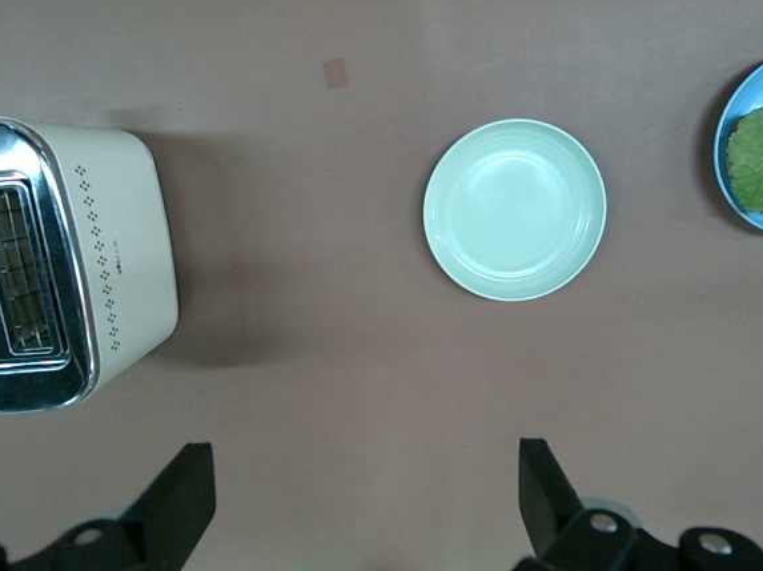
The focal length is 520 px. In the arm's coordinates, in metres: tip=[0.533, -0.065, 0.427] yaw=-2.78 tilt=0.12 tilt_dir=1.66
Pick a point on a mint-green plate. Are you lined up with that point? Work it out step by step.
Mint-green plate: pixel (514, 197)
Where the gripper would land: (405, 235)
Offset right in the image ≈ 0.123 m
Offset up in the image ≈ 0.042 m
Image right, in the arm's axes = (cos(yaw), sin(yaw)) = (cos(-2.78), sin(-2.78)) = (-0.935, -0.354)
Image up, in the arm's axes = (-sin(yaw), cos(yaw)) = (0.354, -0.935)
Move = offset right × image right + offset up × image up = 0.123 × (-0.935, -0.354) + 0.042 × (0.354, -0.935) = (-0.100, -0.083) m
Target = tip + move = (0.533, -0.065) + (-0.100, -0.083) = (0.433, -0.148) m
Length of the move = √((-0.100)² + (-0.083)²) = 0.130 m
Lined up (within 0.02 m)? 0.130 ≥ 0.02, so no
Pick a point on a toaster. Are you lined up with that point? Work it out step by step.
Toaster: pixel (73, 290)
Where the gripper would land: (405, 235)
Offset right in the image ≈ -0.269 m
Offset up in the image ≈ -0.012 m
Image right, in the arm's axes = (cos(yaw), sin(yaw)) = (cos(-2.78), sin(-2.78)) = (-0.935, -0.354)
Image up, in the arm's axes = (-sin(yaw), cos(yaw)) = (0.354, -0.935)
Move = offset right × image right + offset up × image up = -0.269 × (-0.935, -0.354) + (-0.012) × (0.354, -0.935) = (0.247, 0.106) m
Target = tip + move = (0.533, -0.065) + (0.247, 0.106) = (0.780, 0.041) m
Length of the move = √(0.247² + 0.106²) = 0.269 m
Lined up (within 0.02 m)? 0.269 ≥ 0.02, so no
